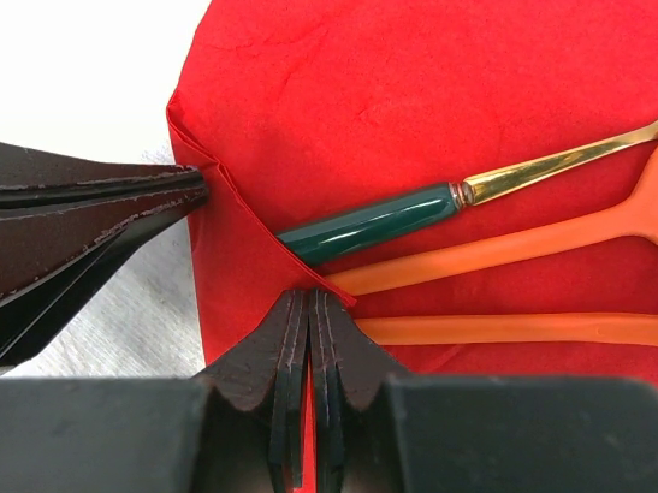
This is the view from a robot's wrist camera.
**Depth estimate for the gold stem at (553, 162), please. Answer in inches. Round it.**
~5 inches.

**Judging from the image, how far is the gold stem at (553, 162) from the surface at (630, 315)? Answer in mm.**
~44 millimetres.

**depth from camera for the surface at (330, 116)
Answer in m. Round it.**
~0.14 metres.

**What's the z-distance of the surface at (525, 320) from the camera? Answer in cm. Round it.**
~13 centimetres.

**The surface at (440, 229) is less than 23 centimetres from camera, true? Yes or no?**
Yes.

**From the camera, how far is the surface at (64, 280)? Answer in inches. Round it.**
~5 inches.

